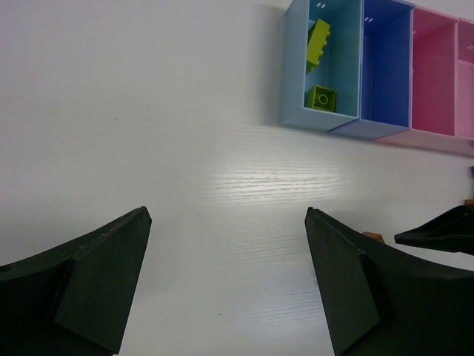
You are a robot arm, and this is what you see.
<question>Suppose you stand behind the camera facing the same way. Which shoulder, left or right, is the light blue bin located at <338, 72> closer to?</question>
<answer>right</answer>
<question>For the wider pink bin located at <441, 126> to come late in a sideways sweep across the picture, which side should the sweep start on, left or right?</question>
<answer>left</answer>
